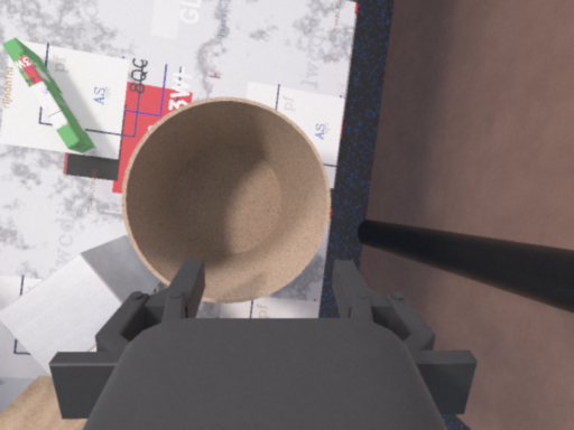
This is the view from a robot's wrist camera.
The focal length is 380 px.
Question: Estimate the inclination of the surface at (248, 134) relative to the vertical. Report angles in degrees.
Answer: about 9°

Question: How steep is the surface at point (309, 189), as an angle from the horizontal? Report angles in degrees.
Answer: about 84°

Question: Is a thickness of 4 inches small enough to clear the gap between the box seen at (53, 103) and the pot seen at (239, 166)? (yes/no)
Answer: no

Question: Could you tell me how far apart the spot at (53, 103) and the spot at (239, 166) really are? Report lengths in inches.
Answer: about 5 inches

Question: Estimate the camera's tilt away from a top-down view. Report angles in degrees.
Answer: about 10°

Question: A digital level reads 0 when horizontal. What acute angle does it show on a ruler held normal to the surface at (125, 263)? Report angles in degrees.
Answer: about 0°

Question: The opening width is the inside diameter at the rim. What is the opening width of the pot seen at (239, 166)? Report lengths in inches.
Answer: about 4 inches

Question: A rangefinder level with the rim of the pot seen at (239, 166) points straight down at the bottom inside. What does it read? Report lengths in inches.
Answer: about 4 inches

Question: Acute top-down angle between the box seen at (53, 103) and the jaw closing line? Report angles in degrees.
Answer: about 60°

